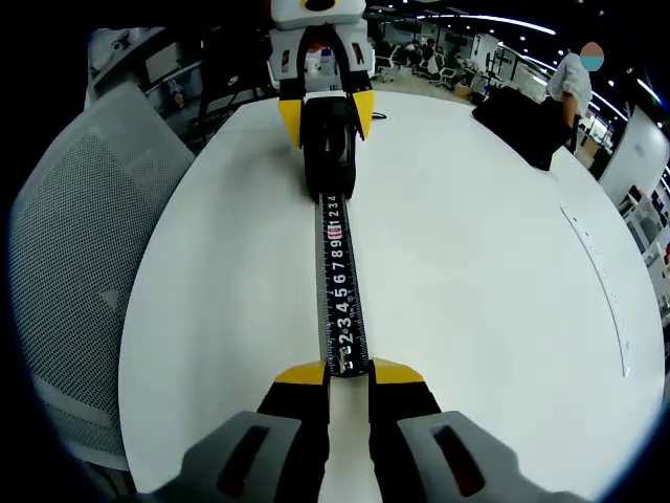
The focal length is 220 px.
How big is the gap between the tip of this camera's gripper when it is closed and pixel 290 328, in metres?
0.043

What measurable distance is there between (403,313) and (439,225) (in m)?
0.093

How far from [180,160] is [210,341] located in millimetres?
292

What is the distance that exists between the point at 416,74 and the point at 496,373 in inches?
225.52

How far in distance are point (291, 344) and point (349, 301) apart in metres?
0.046

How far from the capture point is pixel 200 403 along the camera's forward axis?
10.2 cm

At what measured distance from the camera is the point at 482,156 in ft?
0.900

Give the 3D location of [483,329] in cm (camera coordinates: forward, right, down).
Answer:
(13.4, 10.3, 5.3)

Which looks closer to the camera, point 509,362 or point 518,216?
point 509,362

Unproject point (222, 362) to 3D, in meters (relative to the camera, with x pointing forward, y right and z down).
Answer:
(0.121, -0.081, 0.070)

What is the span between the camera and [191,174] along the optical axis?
0.244 metres

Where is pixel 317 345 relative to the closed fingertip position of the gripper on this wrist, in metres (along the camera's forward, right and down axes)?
(0.006, -0.020, -0.007)

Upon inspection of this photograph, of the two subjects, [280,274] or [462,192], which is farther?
[462,192]

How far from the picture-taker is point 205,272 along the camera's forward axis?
158mm

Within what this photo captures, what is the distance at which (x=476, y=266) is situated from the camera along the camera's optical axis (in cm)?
16.4

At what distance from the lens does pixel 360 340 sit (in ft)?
0.410

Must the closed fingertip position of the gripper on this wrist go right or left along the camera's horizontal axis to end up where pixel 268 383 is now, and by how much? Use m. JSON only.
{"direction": "left", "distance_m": 0.050}

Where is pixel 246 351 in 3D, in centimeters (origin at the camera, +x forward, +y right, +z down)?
(12.7, -6.3, 6.2)

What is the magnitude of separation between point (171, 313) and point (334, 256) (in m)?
0.142

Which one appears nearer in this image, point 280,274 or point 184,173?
point 280,274

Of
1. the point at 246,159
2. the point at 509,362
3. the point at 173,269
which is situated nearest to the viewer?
the point at 509,362

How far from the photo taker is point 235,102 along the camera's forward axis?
2.568 ft

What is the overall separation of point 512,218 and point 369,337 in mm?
213

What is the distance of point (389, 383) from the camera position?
0.080m

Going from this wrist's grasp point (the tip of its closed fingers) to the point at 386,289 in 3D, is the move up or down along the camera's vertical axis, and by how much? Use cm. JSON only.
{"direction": "up", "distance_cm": 3.9}

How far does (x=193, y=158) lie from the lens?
277 millimetres

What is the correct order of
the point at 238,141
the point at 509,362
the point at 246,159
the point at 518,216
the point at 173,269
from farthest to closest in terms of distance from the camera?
the point at 238,141, the point at 246,159, the point at 518,216, the point at 173,269, the point at 509,362
